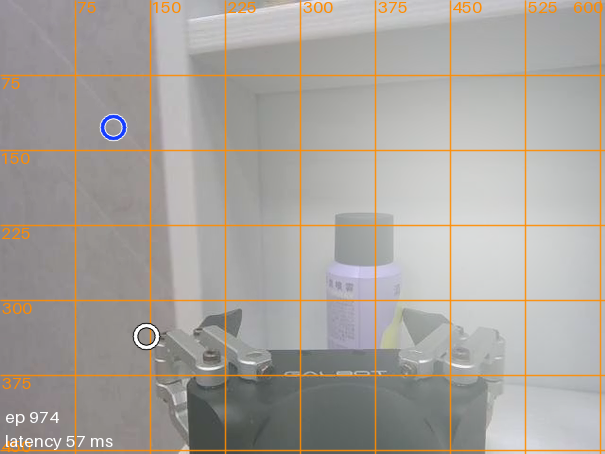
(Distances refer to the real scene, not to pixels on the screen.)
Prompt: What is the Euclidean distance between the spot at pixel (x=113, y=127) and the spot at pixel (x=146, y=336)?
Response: It's about 18.3 centimeters.

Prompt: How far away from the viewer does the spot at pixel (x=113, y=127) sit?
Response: 30.1 centimeters or so.

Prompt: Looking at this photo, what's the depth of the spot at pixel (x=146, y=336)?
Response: Around 33.3 centimeters.

